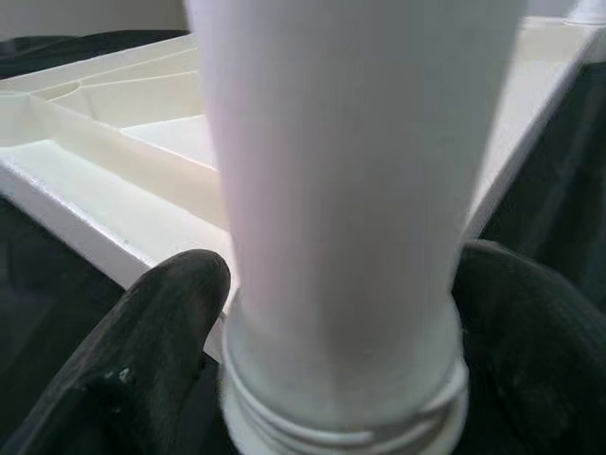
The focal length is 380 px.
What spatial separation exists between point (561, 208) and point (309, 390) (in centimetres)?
15.0

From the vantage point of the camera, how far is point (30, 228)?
18.5 cm

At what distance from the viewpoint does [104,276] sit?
0.153m

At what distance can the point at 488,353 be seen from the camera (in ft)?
0.237

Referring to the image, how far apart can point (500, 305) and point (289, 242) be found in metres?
0.042

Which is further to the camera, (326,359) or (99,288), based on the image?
(99,288)

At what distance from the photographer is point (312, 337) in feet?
0.214

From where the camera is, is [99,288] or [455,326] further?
[99,288]

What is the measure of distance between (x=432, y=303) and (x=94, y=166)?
0.203m

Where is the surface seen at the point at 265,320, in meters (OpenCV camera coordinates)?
(-0.007, 0.019, 0.072)

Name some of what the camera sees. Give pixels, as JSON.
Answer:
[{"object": "leg", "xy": [350, 189]}]

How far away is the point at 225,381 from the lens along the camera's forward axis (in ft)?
0.261

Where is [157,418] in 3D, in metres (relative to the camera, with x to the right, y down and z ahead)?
(-0.023, 0.031, 0.059)

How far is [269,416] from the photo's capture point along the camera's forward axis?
6.7 centimetres

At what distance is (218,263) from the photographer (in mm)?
81

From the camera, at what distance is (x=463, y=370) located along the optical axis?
0.073 metres

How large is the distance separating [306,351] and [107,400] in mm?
31
